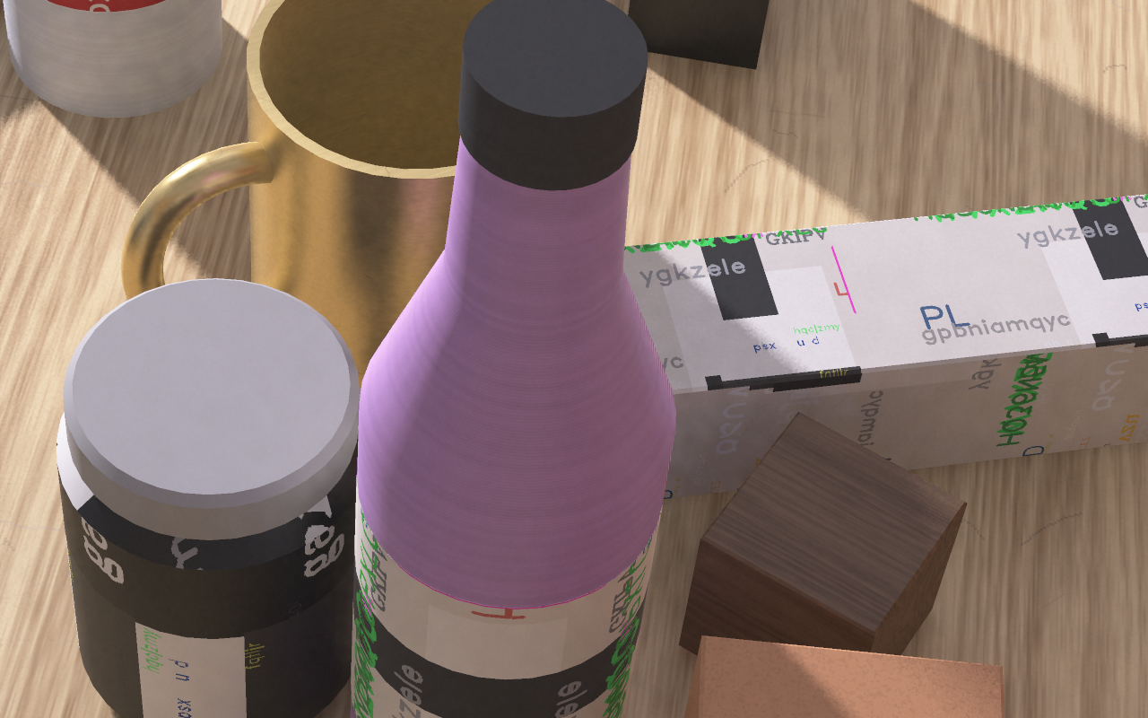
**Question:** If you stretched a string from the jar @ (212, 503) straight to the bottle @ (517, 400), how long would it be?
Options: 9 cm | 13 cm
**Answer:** 9 cm

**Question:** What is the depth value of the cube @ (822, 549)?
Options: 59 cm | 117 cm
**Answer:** 59 cm

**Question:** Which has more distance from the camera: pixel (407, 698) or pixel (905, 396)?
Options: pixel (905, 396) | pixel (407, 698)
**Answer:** pixel (905, 396)

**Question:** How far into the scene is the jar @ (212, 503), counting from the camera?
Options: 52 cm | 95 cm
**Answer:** 52 cm

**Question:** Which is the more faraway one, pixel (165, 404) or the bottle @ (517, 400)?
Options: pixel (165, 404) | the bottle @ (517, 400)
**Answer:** pixel (165, 404)

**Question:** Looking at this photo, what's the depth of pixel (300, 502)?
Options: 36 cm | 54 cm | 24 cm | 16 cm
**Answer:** 54 cm

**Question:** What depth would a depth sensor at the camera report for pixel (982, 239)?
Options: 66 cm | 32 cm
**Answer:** 66 cm

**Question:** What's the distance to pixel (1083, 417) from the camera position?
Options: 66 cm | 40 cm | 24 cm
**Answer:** 66 cm

